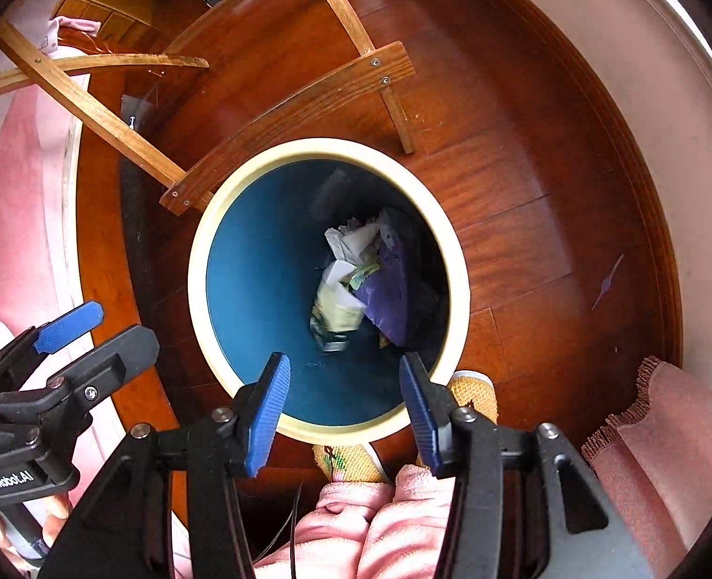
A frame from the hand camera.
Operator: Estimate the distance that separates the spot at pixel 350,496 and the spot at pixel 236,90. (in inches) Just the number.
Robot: 38.4
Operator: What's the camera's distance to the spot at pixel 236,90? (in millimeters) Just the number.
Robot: 597
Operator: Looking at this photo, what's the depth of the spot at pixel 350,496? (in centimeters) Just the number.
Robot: 41.4
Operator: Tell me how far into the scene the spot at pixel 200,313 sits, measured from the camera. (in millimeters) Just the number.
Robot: 254
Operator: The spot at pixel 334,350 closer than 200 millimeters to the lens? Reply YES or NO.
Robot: NO
